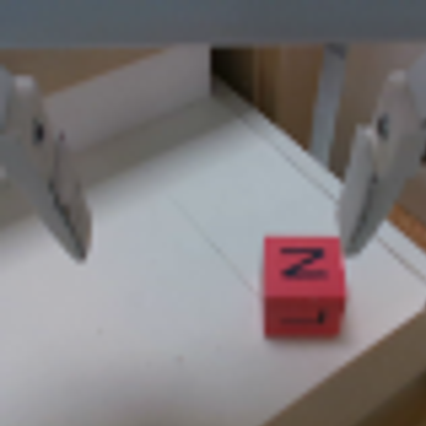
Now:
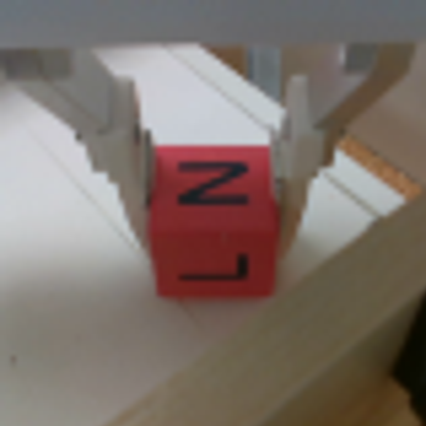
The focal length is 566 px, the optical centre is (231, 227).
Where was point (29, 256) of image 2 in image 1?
[182, 291]
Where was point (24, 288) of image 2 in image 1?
[182, 313]
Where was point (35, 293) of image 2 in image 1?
[189, 318]
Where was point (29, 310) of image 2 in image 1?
[187, 328]
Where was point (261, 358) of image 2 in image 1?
[377, 372]
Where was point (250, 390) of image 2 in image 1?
[373, 388]
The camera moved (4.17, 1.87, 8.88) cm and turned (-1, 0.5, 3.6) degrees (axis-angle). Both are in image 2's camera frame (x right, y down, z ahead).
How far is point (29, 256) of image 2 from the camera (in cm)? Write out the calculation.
In image 1: (182, 291)
Lens distortion: small
Without the rotation = (182, 291) rotated by (1, -0.5, -3.6) degrees = (181, 284)
Parallax in x = 181 - 29 = 152 px
Pixels from centre = 181 - 231 = -50 px
Depth = (focal length × move right - pixels from centre × move ahead) / parallax = (566 × 4.17 - (-50) × 8.88) / 152 = (2360.22 - (-444)) / 152 = 2804.22 / 152 = 18.4 cm
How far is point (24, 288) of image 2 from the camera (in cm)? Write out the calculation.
In image 1: (182, 313)
Lens distortion: small
Without the rotation = (182, 313) rotated by (1, -0.5, -3.6) degrees = (182, 306)
Parallax in x = 182 - 24 = 158 px
Pixels from centre = 182 - 231 = -49 px
Depth = (focal length × move right - pixels from centre × move ahead) / parallax = (566 × 4.17 - (-49) × 8.88) / 158 = (2360.22 - (-435.12)) / 158 = 2795.34 / 158 = 17.7 cm
